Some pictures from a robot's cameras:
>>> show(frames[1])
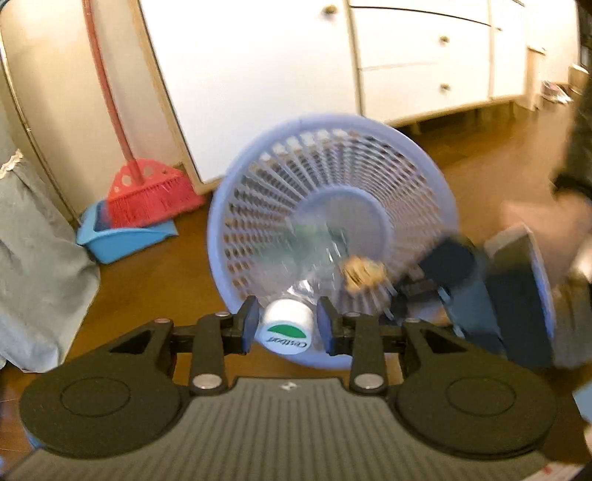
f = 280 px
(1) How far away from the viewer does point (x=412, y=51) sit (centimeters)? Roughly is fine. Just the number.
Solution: 47
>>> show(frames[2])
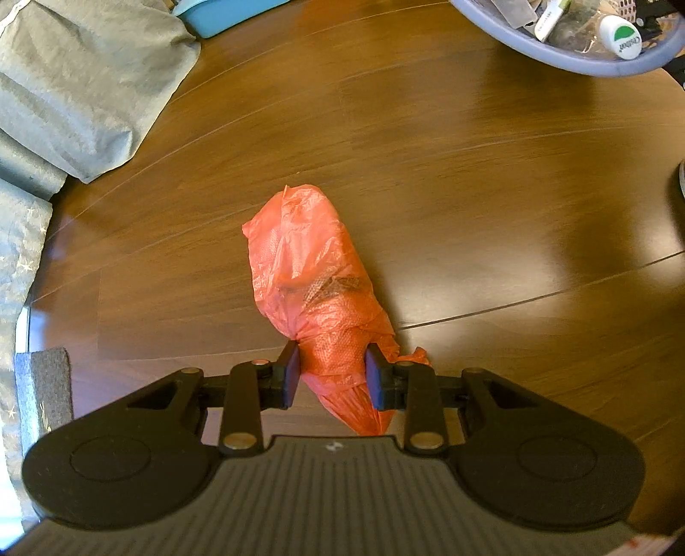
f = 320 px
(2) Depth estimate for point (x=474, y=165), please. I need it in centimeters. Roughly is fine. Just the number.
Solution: 23
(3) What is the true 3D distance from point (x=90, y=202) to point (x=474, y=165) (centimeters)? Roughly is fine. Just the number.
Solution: 58
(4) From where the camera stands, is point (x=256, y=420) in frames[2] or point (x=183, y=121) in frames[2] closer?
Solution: point (x=256, y=420) in frames[2]
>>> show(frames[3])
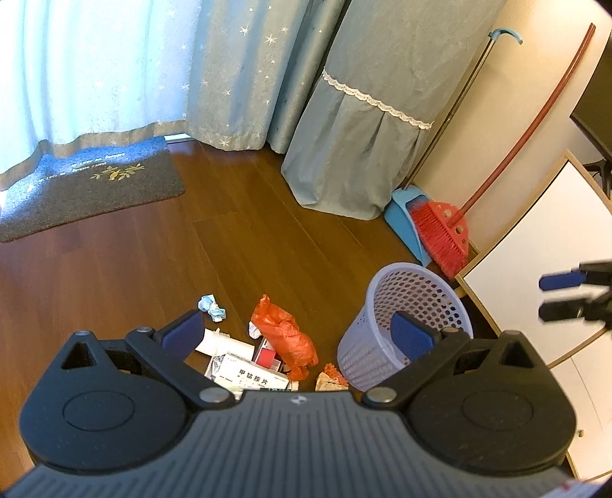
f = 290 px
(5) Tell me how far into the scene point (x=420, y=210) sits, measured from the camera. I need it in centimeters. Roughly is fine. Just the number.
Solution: 91
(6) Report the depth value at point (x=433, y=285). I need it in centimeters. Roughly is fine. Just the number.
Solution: 55
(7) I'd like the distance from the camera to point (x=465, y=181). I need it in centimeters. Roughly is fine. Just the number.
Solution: 83
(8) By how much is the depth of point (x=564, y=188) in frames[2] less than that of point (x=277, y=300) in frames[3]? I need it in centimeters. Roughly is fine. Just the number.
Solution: 45
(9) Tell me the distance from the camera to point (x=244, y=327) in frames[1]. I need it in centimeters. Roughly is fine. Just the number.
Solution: 11
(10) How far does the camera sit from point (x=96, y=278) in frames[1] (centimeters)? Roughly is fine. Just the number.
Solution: 55
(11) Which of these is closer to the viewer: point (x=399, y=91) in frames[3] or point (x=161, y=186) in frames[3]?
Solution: point (x=399, y=91) in frames[3]
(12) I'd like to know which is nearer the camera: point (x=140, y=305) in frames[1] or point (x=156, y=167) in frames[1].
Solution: point (x=140, y=305) in frames[1]
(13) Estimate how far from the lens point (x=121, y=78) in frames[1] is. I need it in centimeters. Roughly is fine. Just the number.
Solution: 48
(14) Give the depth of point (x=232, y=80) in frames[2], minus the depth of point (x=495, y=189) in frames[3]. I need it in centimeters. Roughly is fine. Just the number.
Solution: -39
